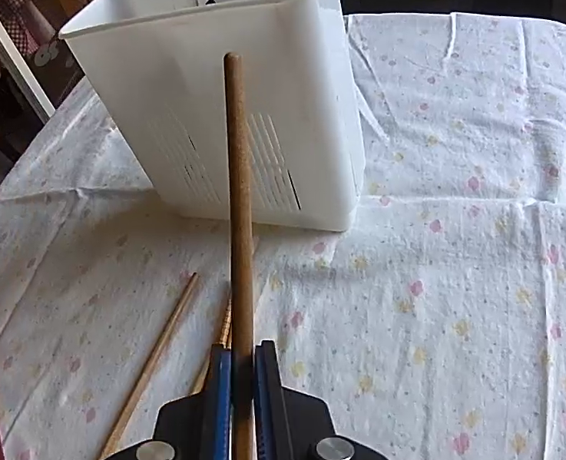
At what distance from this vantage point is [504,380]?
0.692ft

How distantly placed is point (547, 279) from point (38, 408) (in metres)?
0.316

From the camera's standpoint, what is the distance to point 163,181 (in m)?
0.303

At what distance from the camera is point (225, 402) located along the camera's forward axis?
9.8cm

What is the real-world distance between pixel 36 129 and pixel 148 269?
78.85 inches

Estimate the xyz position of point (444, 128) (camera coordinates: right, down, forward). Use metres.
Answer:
(0.120, -0.075, 0.331)

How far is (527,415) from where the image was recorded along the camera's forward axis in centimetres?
19.5

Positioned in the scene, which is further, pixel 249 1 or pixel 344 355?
pixel 344 355

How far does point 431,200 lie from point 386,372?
0.116m

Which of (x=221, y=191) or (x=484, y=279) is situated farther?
(x=221, y=191)

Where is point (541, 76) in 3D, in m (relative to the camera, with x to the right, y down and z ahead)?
(0.224, -0.131, 0.348)

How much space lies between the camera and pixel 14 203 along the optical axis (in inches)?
15.85

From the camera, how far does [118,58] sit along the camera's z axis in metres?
0.219

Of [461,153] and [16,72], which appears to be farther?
[16,72]

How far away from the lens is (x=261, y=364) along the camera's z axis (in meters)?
0.112

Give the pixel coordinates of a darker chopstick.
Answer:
[236, 217]

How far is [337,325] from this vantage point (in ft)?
0.830

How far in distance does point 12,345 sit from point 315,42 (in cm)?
27.9
